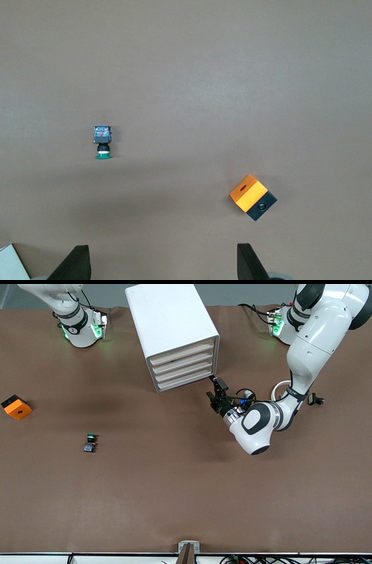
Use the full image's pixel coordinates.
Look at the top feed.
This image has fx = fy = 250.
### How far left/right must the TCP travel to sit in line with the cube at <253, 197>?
Maybe 17.8 cm right.

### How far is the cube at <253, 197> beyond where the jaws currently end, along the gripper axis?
Estimated 38.7 cm.

